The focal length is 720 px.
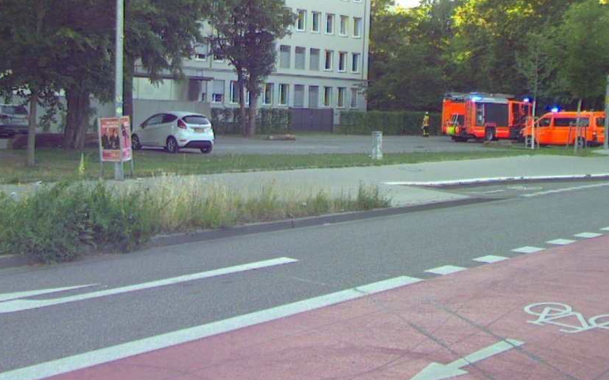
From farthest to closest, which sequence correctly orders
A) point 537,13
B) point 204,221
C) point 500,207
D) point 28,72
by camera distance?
1. point 537,13
2. point 28,72
3. point 500,207
4. point 204,221

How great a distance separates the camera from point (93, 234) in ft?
26.8

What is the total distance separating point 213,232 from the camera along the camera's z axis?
9661 millimetres

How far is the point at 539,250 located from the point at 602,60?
25377 millimetres

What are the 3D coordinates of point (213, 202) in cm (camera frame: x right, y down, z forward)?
(-124, 17, 978)

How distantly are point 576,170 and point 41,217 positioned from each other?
61.5ft

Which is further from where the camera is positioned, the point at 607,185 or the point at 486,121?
the point at 486,121

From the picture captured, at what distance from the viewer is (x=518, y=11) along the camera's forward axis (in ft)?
214

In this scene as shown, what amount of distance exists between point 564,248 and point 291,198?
3.92 meters

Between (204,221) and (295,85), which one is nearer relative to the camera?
(204,221)

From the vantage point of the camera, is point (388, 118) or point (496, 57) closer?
point (388, 118)

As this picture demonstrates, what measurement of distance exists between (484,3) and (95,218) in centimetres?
5962

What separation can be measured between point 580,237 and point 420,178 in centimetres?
774

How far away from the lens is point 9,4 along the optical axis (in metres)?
17.1

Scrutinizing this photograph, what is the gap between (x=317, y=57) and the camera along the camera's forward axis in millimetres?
65377

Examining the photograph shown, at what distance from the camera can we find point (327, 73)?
66.1 metres

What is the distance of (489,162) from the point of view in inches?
941

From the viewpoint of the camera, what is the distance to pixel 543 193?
17186 millimetres

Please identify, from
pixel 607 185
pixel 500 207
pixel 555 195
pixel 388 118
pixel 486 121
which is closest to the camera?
pixel 500 207

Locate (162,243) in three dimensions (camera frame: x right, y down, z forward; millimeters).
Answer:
(-1765, 649, 8920)

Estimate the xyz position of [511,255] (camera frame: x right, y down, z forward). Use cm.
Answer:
(228, 69, 888)

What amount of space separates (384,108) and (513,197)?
41853 millimetres

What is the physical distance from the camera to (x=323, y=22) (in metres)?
65.2
